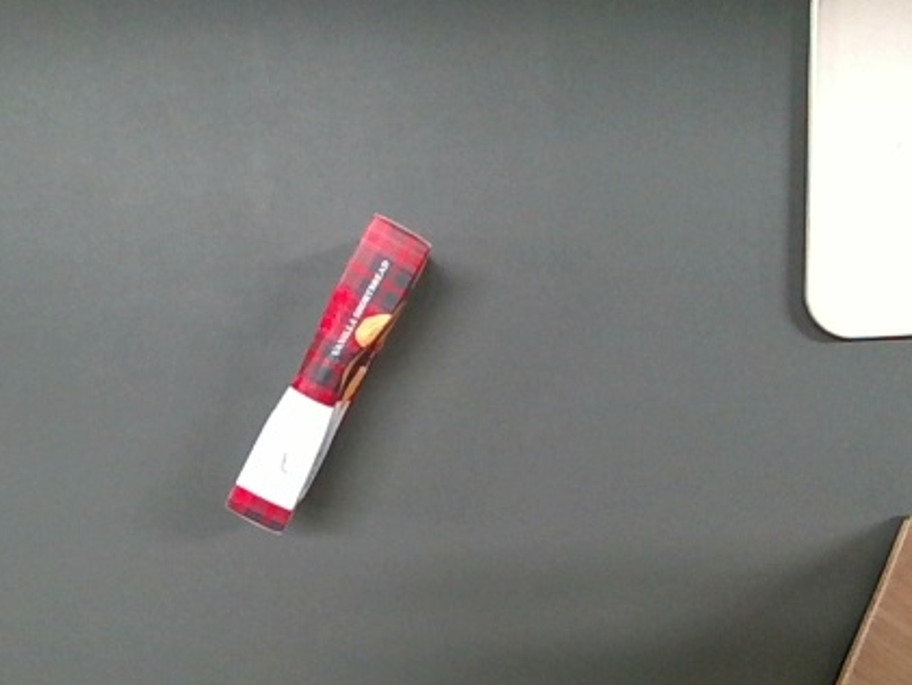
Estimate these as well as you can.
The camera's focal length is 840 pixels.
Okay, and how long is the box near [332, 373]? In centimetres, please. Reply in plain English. Estimated 20.8 centimeters.
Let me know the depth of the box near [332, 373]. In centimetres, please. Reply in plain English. It's 52.6 centimeters away.
